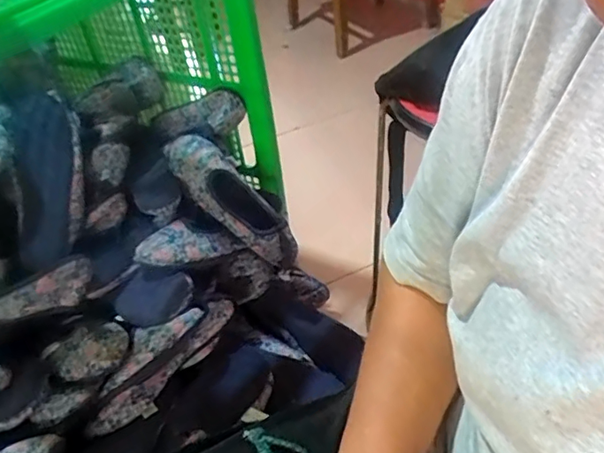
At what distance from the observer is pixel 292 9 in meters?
2.127

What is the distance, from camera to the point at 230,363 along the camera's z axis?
790 millimetres

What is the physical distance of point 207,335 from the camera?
2.642ft

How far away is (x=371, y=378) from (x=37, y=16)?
0.466 metres

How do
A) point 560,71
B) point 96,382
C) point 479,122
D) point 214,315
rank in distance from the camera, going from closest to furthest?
point 560,71
point 479,122
point 96,382
point 214,315

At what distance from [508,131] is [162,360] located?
58.8cm

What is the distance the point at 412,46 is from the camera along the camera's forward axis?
7.909 feet

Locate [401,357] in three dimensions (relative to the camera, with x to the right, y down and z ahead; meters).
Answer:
(0.073, 0.097, 0.401)

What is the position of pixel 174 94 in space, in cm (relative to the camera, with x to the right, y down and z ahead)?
(-22.9, -23.7, 97.9)

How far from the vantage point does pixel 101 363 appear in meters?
0.698

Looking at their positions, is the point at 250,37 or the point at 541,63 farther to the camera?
the point at 250,37

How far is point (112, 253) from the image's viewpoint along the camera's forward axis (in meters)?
0.850

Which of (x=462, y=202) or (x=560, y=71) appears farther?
(x=462, y=202)

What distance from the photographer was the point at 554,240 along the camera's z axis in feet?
0.876

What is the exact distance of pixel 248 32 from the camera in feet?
2.660

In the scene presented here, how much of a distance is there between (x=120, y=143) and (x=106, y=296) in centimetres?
25.0

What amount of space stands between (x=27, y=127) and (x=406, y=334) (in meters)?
0.667

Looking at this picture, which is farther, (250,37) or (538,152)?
(250,37)

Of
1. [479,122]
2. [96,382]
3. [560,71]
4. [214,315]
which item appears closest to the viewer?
[560,71]

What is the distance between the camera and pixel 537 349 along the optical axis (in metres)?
0.288

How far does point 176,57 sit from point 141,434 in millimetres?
623

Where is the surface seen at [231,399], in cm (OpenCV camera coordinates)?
(-9.6, 23.3, 73.6)

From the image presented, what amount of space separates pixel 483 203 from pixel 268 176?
0.690 meters
